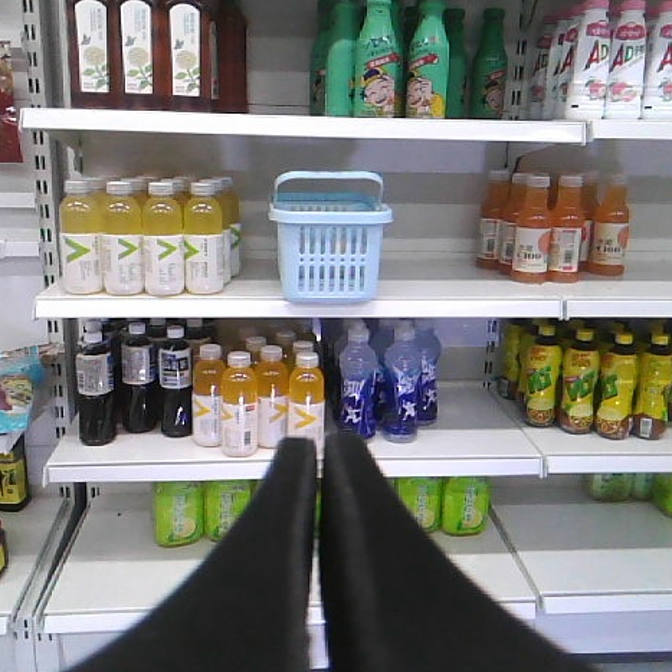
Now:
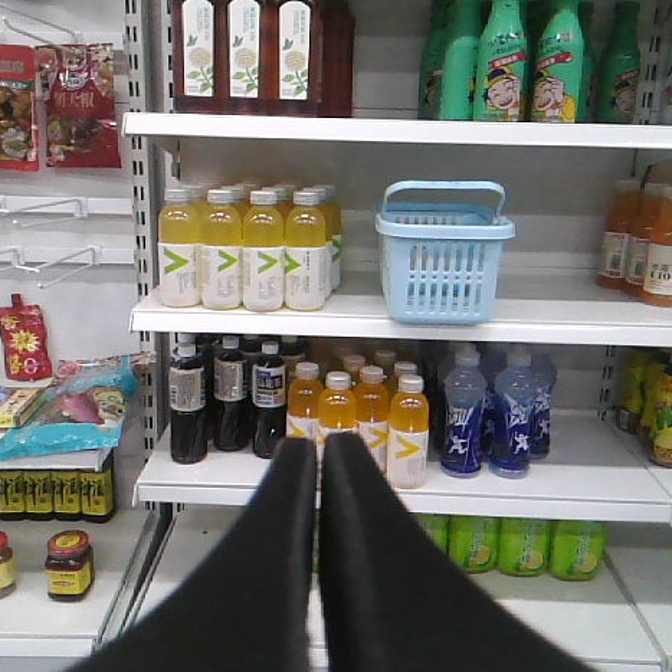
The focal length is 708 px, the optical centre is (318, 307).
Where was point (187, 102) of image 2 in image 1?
[85, 98]
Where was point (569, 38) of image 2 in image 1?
[435, 41]
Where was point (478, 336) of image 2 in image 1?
[364, 312]
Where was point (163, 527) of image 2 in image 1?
[77, 512]
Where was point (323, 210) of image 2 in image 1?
[219, 200]
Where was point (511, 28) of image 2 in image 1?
[383, 32]
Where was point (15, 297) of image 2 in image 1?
out of view
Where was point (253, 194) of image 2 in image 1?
[152, 186]
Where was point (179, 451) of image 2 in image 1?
[88, 434]
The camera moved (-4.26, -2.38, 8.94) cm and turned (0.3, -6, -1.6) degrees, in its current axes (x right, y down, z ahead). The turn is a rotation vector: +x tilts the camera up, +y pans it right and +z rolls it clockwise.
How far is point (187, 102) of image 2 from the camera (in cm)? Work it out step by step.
In image 1: (85, 98)
Lens distortion: small
Corrected for the turn = (85, 98) rotated by (-0.3, 6, 1.6) degrees = (171, 103)
Shift in x = 171 − 187 = -16 px
Pixels from centre = 171 − 318 = -147 px
Depth = (focal length × move right − pixels from centre × move ahead) ÷ shift = (708 × (-4.26) − (-147) × 8.94) ÷ (-16) = (-3016.08 − (-1314.18)) ÷ (-16) = -1701.9 ÷ (-16) = 106.4 cm
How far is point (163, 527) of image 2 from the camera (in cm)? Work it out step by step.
In image 1: (77, 512)
Lens distortion: small
Corrected for the turn = (77, 512) rotated by (-0.3, 6, 1.6) degrees = (151, 504)
Shift in y = 504 − 527 = -23 px
Pixels from centre = 504 − 307 = 197 px
Depth = (focal length × move down − pixels from centre × move ahead) ÷ shift = (708 × (-2.38) − 197 × 8.94) ÷ (-23) = (-1685.04 − 1761.18) ÷ (-23) = -3446.22 ÷ (-23) = 149.8 cm
